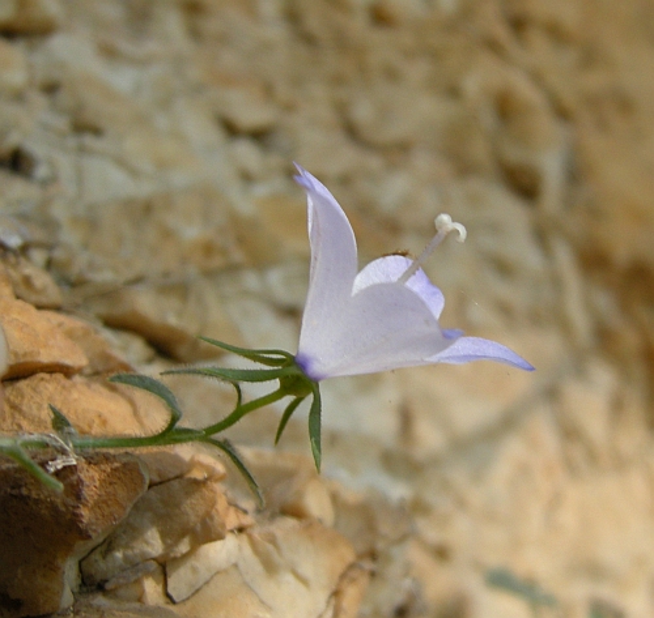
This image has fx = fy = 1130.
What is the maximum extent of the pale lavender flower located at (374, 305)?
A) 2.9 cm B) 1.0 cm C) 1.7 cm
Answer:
A)
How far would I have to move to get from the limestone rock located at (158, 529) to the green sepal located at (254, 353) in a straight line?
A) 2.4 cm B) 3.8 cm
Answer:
A)
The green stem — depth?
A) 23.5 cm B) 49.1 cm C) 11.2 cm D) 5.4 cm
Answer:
C)
